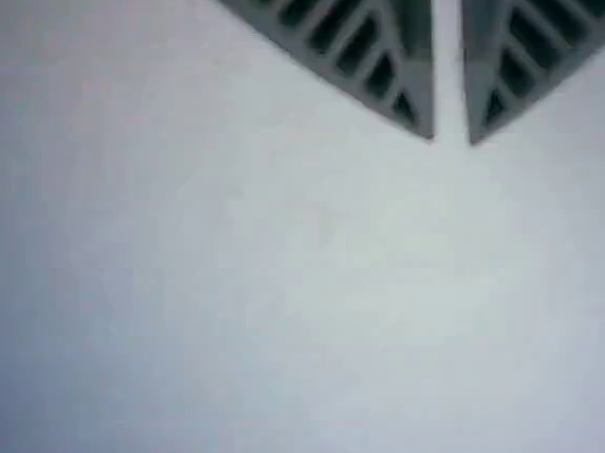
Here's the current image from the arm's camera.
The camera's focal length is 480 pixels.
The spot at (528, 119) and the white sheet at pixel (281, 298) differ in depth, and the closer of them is the white sheet at pixel (281, 298).
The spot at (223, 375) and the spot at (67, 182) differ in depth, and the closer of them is the spot at (223, 375).
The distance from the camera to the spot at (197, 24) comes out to 0.257 m.
